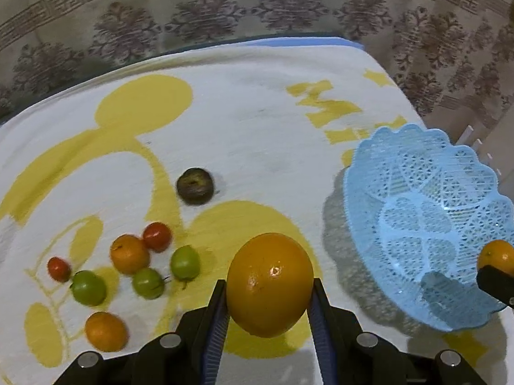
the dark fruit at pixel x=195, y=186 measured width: 4.0 cm
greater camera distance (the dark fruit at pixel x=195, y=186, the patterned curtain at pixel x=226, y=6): the patterned curtain
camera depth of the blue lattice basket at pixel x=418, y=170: 28.7 cm
